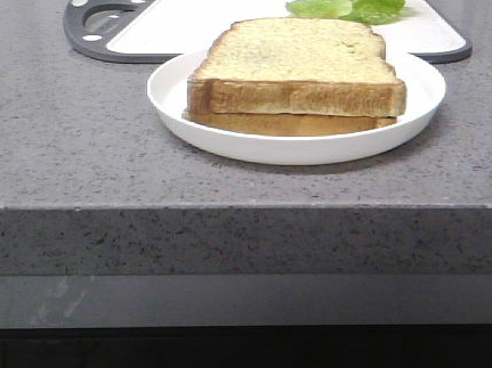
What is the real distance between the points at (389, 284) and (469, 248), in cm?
5.4
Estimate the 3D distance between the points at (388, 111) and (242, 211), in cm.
9.3
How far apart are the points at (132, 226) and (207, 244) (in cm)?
3.6
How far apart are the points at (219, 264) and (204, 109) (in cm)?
8.1
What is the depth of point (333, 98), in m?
0.291
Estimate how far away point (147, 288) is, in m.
0.301
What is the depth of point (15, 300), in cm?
30.1
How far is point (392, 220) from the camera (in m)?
0.262
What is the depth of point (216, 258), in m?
0.270
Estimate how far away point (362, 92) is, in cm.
28.9
